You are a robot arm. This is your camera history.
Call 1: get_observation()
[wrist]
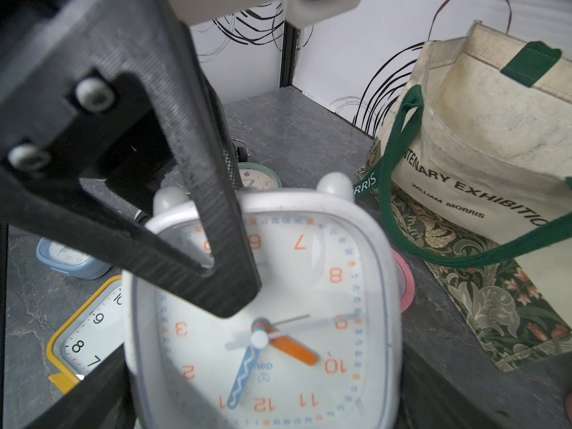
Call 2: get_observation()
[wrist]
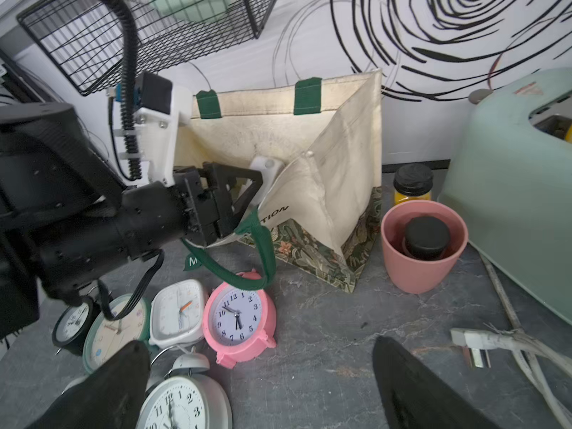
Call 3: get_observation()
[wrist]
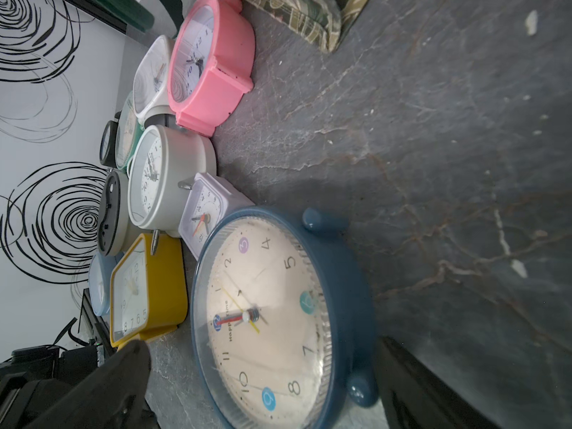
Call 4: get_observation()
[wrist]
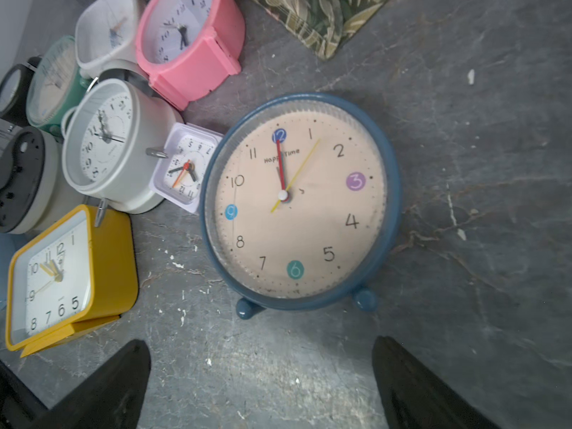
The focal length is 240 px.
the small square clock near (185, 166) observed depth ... 18.4 centimeters
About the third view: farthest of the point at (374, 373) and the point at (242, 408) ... the point at (242, 408)
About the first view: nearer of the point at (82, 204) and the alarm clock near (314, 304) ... the point at (82, 204)
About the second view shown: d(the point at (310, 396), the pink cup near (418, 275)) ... 18.6 centimeters
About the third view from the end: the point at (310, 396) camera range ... 29.8 centimeters
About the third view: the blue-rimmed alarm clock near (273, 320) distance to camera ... 13.4 centimeters
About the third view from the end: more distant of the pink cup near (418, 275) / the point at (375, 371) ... the pink cup near (418, 275)
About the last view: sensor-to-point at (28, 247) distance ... 22.8 centimeters
